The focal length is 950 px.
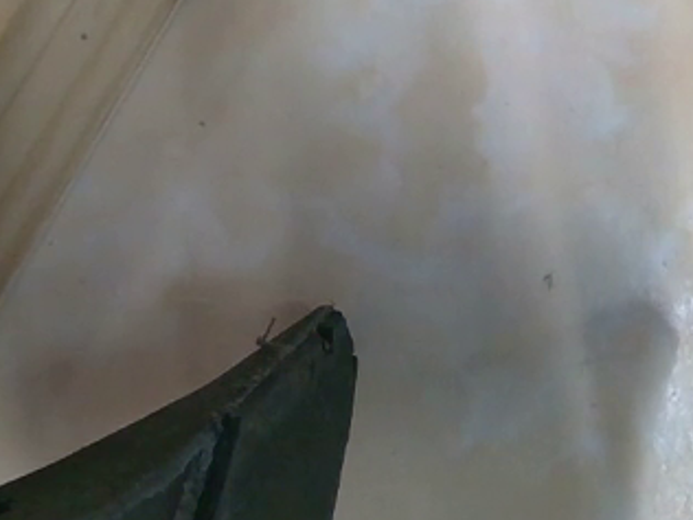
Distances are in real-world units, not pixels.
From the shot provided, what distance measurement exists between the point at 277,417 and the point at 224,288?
0.050 meters

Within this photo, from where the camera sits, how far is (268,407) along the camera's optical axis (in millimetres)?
110

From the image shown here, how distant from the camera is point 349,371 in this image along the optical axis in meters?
0.151

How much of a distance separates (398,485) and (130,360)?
0.047m

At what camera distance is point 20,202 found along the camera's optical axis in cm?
14.1

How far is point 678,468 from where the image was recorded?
0.159 m

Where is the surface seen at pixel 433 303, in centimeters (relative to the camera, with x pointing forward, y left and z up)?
(16.0, -1.5, -0.7)

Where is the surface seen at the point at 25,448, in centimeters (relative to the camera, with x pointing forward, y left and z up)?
(15.7, 4.7, -2.8)

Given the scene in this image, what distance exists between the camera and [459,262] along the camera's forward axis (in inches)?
6.30

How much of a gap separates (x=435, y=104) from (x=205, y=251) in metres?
0.045

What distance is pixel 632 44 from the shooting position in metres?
0.162

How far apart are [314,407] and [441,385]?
37 millimetres

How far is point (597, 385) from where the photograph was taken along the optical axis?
6.29 inches

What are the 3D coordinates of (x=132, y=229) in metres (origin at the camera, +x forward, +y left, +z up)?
(0.159, 0.032, 0.005)

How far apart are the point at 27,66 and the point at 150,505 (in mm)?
58

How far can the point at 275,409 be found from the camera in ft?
0.367

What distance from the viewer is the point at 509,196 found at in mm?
161

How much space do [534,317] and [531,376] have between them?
10 mm
